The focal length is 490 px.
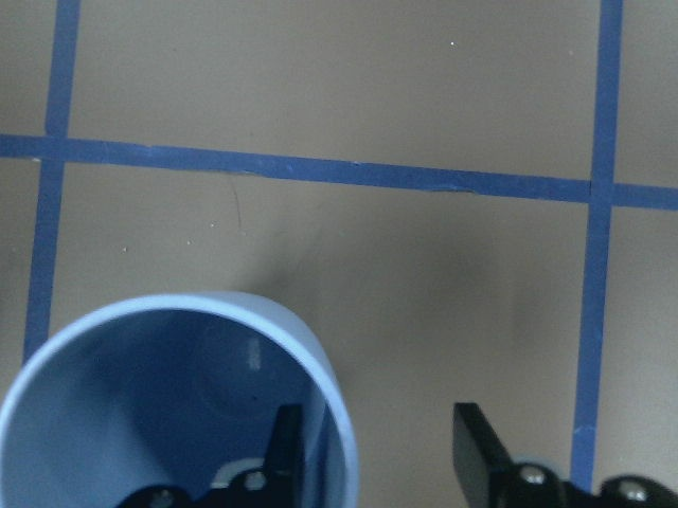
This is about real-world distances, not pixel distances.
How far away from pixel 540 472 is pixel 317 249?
4.82 inches

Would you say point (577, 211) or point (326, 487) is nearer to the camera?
point (326, 487)

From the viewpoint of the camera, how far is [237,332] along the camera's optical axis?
0.204 meters

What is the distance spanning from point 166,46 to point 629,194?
20.7 centimetres

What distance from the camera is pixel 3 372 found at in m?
0.204

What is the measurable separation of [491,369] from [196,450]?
0.124 m

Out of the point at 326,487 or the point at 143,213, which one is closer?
the point at 326,487

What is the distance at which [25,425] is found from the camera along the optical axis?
0.108 metres

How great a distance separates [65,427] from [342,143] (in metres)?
0.143

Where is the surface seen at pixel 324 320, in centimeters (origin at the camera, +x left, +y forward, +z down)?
(0.9, 20.6, 2.9)

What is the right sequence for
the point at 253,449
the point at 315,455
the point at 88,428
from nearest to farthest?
the point at 88,428
the point at 315,455
the point at 253,449

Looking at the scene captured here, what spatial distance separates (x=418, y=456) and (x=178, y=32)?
20.6 cm

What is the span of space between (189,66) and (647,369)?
234 millimetres

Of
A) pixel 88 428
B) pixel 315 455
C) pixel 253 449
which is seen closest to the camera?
pixel 88 428

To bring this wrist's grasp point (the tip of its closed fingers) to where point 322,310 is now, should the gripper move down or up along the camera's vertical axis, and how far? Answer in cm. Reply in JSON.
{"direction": "up", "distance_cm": 3.5}

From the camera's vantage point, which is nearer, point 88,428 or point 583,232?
point 88,428

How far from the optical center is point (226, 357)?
0.669 ft

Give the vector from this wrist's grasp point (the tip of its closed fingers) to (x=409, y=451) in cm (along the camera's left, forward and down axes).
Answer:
(-1.6, 4.6, 2.4)

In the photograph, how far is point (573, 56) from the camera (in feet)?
0.685

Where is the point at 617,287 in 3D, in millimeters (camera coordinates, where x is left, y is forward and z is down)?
(-116, 208, 16)

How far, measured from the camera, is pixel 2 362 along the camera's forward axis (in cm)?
20.4

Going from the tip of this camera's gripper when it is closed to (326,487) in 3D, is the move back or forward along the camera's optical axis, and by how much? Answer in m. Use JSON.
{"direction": "back", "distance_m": 0.022}

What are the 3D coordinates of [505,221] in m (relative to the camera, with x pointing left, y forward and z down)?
(-0.068, 0.208, -0.012)

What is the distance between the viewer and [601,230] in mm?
208

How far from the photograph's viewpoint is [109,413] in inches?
5.20

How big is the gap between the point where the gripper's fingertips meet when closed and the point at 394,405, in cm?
4.8

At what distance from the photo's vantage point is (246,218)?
206 millimetres
